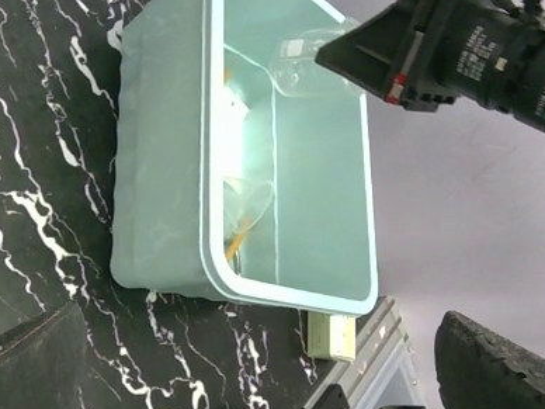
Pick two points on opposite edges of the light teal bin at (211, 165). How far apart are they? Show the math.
Physical size ≈ 22.9 cm
Opposite edges: (120, 113), (366, 124)
Apparent size = √((366 - 120)² + (124 - 113)²) = 246 px
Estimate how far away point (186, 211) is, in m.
0.422
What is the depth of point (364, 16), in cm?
70.6
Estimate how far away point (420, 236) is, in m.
0.792
